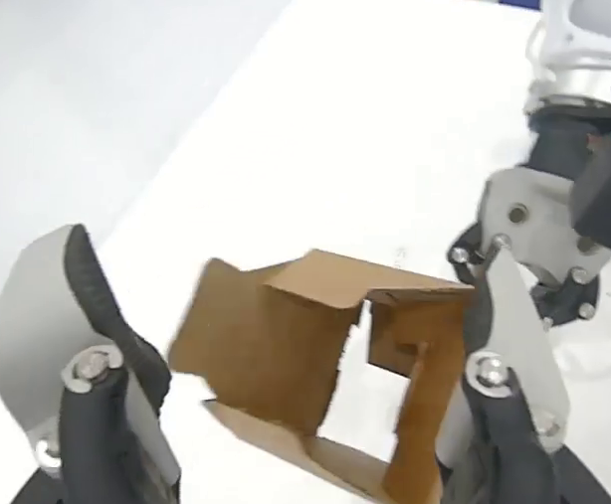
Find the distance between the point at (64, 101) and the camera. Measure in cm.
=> about 175.5 centimetres
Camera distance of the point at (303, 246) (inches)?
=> about 19.7 inches
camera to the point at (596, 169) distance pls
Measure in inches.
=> about 6.5 inches
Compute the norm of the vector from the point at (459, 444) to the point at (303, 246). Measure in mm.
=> about 414 millimetres
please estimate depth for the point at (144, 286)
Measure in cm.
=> about 50.4 centimetres
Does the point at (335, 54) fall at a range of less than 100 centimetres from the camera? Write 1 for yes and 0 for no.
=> 1
